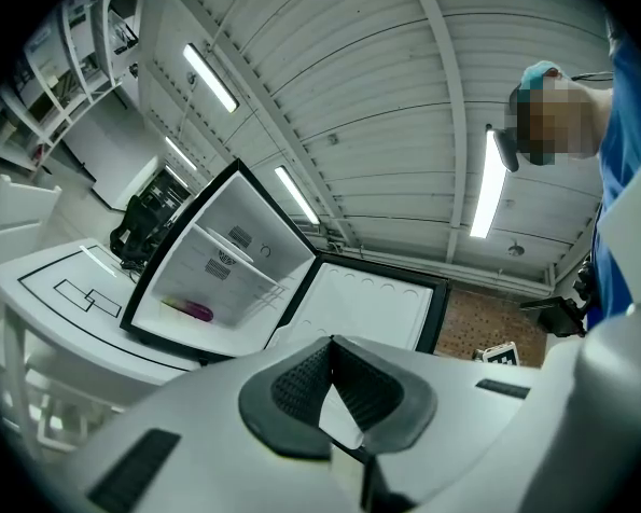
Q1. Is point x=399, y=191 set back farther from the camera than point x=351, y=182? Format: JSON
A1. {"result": false}

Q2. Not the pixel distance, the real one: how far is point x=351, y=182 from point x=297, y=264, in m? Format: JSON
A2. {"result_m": 2.09}

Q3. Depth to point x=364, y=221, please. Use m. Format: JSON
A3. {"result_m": 2.90}

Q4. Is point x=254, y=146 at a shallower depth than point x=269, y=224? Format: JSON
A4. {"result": false}

